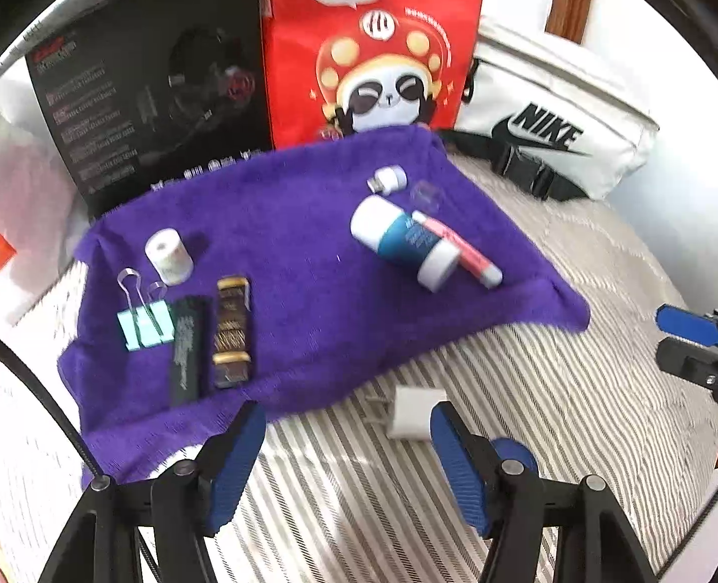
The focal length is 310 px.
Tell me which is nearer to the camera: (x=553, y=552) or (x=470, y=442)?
(x=470, y=442)

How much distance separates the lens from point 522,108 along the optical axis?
0.973 feet

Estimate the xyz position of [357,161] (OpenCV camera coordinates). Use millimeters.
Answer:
(-1, -129, 284)

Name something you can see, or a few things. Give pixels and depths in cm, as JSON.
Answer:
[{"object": "striped bedding", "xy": [528, 380], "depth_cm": 18.7}, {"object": "black case", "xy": [186, 350], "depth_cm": 16.6}]

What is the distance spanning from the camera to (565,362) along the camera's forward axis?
19.6 cm

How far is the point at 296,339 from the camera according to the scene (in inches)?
7.42

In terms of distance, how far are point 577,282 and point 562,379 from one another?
0.370ft

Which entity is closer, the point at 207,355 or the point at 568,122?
the point at 207,355

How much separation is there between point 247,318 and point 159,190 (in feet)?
0.516

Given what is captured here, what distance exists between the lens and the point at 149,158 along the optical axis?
22.6 centimetres

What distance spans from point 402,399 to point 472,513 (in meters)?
0.090

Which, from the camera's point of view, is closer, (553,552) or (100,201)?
(553,552)

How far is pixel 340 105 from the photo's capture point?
0.875ft

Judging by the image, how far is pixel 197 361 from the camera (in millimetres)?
163

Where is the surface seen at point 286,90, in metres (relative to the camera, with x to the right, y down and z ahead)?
(-0.065, -0.191, 0.238)

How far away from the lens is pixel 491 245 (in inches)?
9.37

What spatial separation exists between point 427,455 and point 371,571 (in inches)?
3.04

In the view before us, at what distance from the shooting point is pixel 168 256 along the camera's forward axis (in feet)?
0.618
